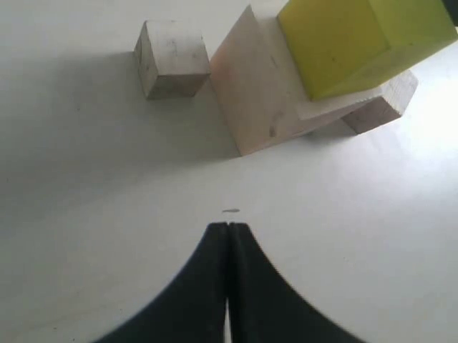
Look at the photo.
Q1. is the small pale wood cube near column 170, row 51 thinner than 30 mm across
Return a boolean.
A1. false

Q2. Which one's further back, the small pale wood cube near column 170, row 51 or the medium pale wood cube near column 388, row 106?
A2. the medium pale wood cube

